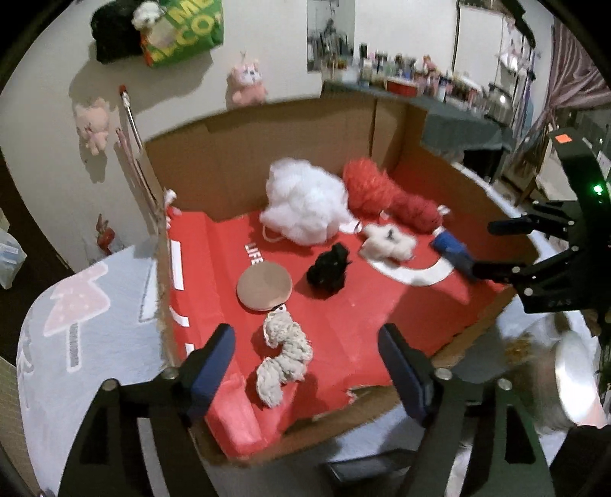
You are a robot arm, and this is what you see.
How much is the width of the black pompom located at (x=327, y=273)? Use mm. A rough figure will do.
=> 43
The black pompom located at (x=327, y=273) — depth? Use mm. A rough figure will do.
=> 201
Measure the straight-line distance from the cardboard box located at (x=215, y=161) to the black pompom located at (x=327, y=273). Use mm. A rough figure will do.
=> 171
